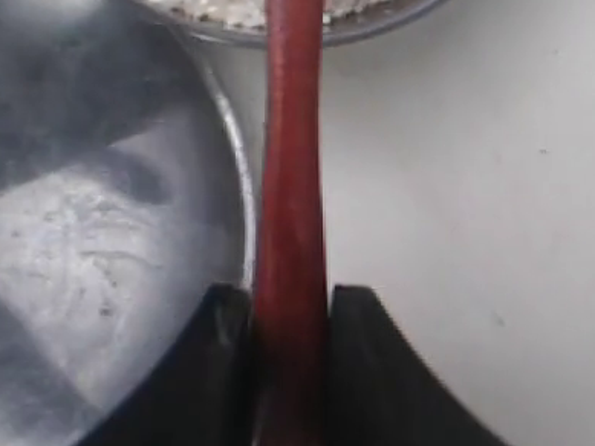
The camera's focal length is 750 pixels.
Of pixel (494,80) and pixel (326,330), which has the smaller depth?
Pixel (326,330)
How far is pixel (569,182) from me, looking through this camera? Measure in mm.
265 millimetres
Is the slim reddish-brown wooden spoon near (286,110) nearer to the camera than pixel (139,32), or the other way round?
The slim reddish-brown wooden spoon near (286,110)
